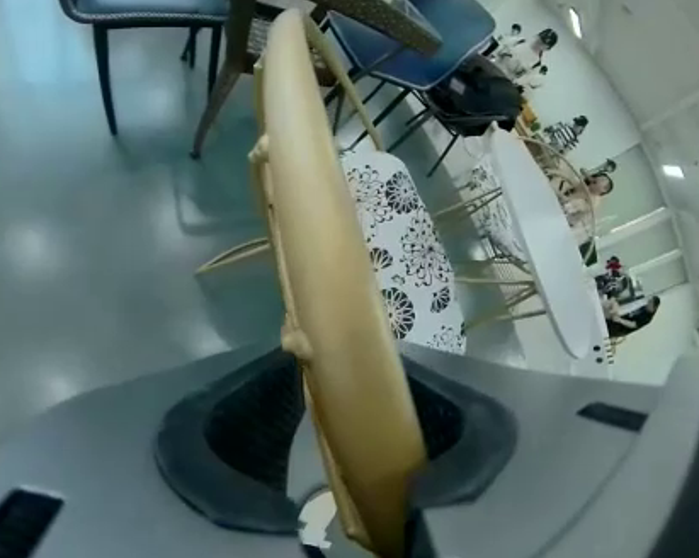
What's the z-distance of the point at (356, 274) from the camera?
[A] 2.9cm
[B] 29.4cm
[C] 13.6cm
[D] 6.3cm
=> D
What's the depth of the point at (444, 237) in this frame?
[A] 155.2cm
[B] 372.2cm
[C] 240.3cm
=> A
Give me the depth of the point at (186, 21).
[A] 33.8cm
[B] 50.2cm
=> A
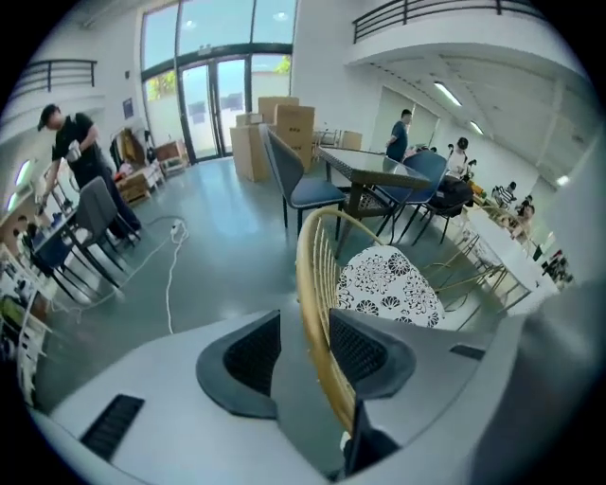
What's the z-distance of the point at (348, 334) from the camera?
[A] 10.4cm
[B] 7.0cm
=> B
What's the depth of the point at (360, 272) in this frame?
[A] 38.2cm
[B] 84.3cm
[C] 125.3cm
[D] 56.7cm
=> A
Give me the depth of the point at (358, 340).
[A] 6.2cm
[B] 2.9cm
=> A
